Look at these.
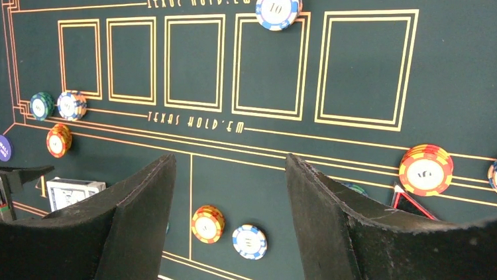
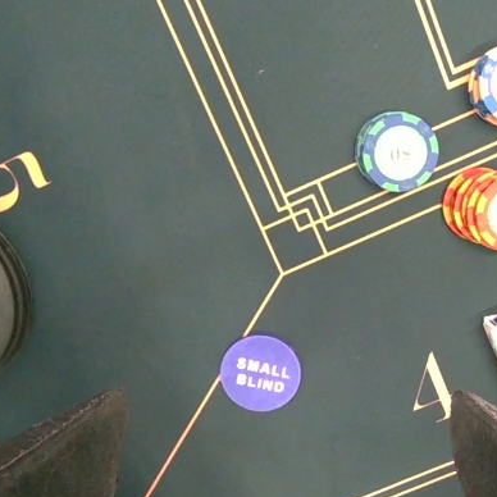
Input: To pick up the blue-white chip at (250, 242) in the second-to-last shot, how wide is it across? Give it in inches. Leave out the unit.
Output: 1.7
